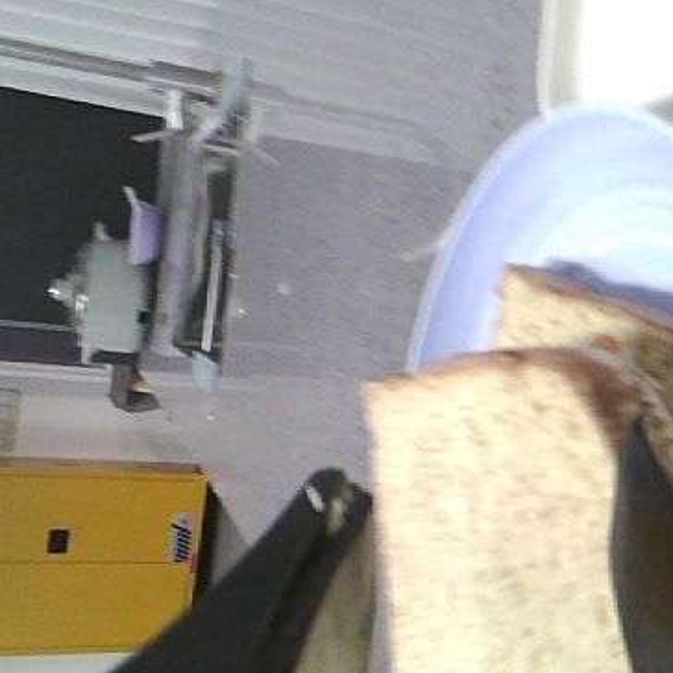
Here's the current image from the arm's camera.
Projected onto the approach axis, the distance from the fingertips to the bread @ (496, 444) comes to 7.4 centimetres.
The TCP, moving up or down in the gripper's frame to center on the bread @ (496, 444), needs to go 3.1 centimetres down.
